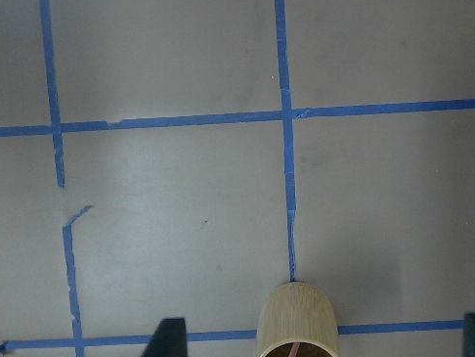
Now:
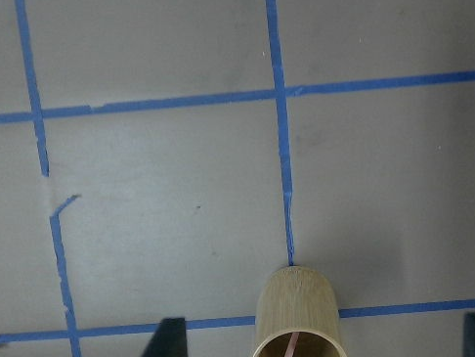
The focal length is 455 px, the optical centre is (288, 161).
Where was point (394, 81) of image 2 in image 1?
[395, 107]
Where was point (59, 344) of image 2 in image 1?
[64, 353]
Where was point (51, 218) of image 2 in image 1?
[64, 228]
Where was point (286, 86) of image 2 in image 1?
[293, 108]
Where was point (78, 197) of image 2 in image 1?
[91, 208]
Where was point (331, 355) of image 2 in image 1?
out of view
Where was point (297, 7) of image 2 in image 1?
[305, 35]
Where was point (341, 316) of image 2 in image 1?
[340, 332]
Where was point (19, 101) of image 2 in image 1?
[39, 115]
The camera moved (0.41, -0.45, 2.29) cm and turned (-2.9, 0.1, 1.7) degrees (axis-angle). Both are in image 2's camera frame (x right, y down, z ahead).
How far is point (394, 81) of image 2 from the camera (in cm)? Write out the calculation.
In image 1: (395, 107)
Lens distortion: small
Without the rotation = (395, 107) rotated by (2.9, -0.1, -1.7) degrees = (393, 80)
Disparity in x = 393 - 394 = -1 px, too small to triangulate
Depth by eye: about 45.1 cm
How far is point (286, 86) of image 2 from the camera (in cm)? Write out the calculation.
In image 1: (293, 108)
Lens distortion: small
Without the rotation = (293, 108) rotated by (2.9, -0.1, -1.7) degrees = (290, 84)
Disparity in x = 290 - 286 = 4 px, too small to triangulate
Depth by eye: about 45.2 cm
